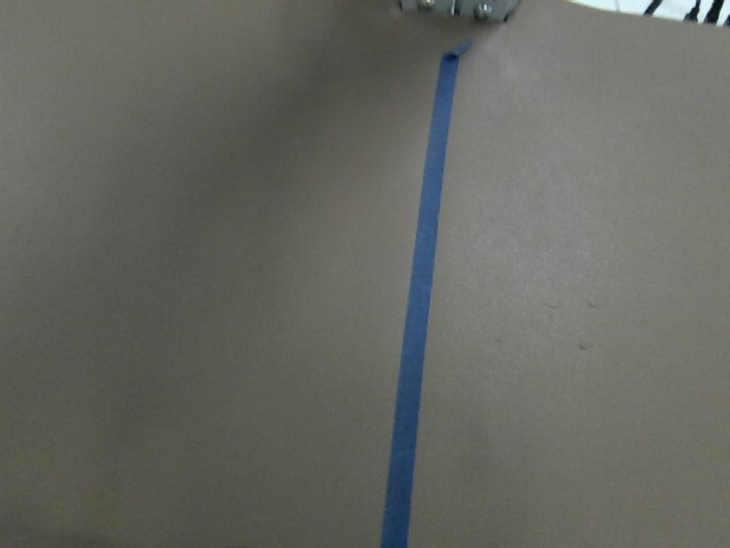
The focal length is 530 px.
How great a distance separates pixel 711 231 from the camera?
25.7 centimetres

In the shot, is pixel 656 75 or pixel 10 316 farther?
pixel 656 75

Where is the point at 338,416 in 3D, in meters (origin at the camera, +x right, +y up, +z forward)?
(-0.011, -0.058, 0.213)

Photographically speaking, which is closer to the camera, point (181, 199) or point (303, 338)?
point (303, 338)

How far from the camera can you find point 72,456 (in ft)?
0.669

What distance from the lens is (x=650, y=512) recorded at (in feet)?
0.667

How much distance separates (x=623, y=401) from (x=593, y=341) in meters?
0.027

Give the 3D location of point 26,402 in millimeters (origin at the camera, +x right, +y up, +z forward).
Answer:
(-137, -52, 211)

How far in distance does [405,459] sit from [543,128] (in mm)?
183

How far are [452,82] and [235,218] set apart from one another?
0.458 ft

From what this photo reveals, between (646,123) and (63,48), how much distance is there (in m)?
0.319

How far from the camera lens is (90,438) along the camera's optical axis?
20.7 centimetres

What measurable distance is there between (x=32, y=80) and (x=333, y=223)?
7.13 inches

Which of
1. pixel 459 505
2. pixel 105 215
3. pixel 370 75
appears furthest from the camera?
pixel 370 75

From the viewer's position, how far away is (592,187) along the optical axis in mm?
264

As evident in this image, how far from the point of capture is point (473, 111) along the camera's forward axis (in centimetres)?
28.1

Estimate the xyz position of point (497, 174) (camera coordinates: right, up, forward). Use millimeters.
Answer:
(66, 49, 265)

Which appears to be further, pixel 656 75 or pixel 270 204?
pixel 656 75

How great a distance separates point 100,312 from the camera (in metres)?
0.228

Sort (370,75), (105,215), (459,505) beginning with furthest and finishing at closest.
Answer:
(370,75) > (105,215) > (459,505)

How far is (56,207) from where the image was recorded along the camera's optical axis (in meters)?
0.248

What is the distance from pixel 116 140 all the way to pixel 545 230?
216 mm

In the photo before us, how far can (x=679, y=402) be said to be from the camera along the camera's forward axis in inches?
8.73
